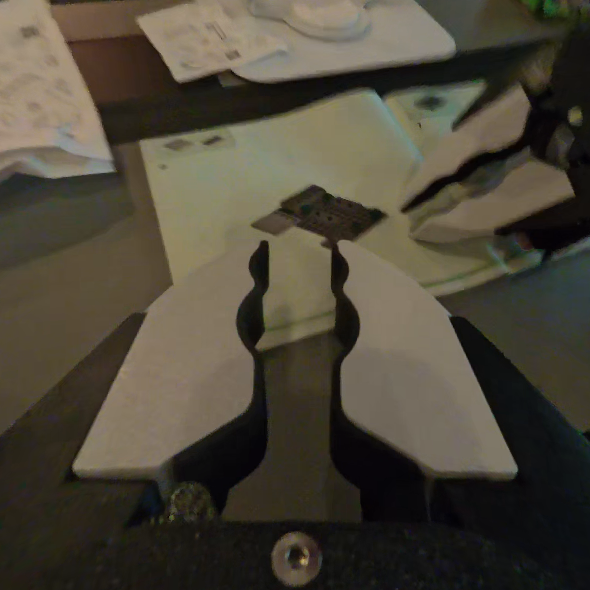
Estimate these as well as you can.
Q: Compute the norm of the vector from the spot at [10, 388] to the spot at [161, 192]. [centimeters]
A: About 13.8 cm apart.
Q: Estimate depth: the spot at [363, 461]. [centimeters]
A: I'd say 7.2 cm.
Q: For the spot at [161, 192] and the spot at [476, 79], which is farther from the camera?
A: The spot at [476, 79] is the more distant one.
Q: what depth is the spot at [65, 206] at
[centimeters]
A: Around 25.8 cm.
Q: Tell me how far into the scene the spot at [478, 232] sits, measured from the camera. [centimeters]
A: 22.8 cm, roughly.
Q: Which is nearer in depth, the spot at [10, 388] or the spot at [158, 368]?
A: Looks like the spot at [158, 368].
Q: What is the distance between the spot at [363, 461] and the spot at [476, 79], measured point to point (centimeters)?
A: ~40.2 cm
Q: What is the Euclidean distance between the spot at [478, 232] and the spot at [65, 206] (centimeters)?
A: Best guess: 24.7 cm.
